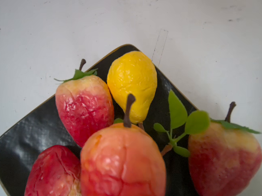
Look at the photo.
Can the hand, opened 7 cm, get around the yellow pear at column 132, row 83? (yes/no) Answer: yes
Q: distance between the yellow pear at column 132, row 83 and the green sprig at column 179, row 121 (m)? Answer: 0.050 m
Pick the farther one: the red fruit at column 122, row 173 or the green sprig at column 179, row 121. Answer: the green sprig
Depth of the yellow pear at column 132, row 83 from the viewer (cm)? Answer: 12.1 cm
